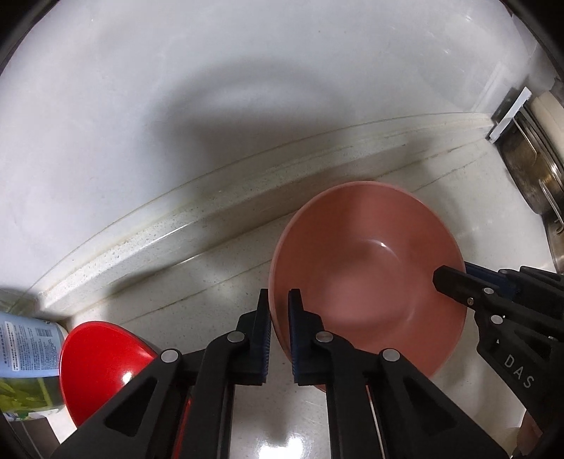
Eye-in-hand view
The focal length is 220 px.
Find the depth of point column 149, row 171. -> The depth is 0.087 metres.
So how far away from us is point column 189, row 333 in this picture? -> Close to 0.135 metres.
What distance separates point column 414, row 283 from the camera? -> Roughly 0.124 metres.
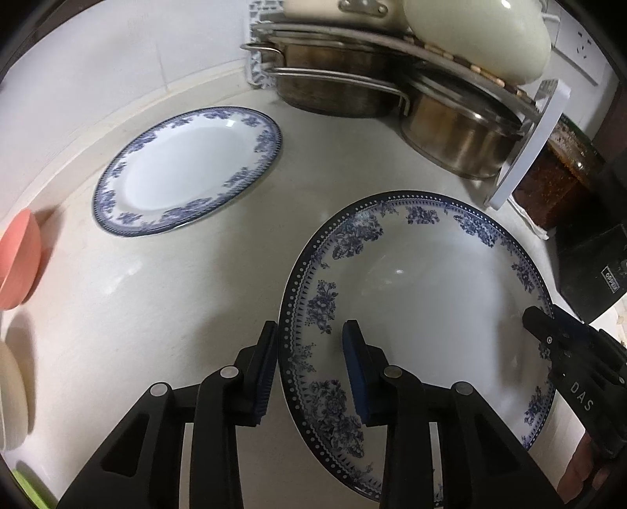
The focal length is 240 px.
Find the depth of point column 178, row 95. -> The depth is 0.233 metres.
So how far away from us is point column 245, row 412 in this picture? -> Close to 0.065 metres.
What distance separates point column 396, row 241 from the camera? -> Roughly 0.163 metres.
